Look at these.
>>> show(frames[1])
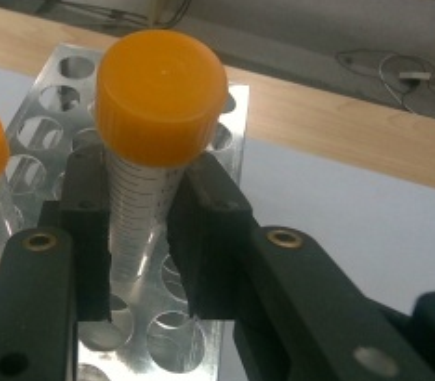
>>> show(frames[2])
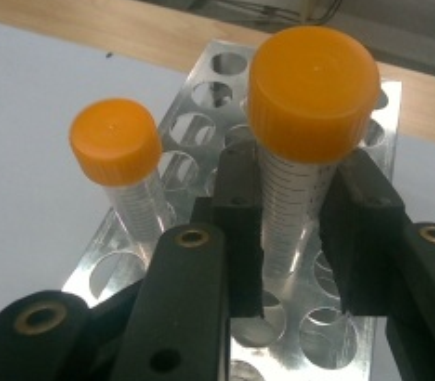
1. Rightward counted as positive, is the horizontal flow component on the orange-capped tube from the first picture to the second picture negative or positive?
positive
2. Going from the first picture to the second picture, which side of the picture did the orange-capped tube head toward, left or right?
right
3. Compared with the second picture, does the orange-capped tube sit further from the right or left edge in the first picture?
right
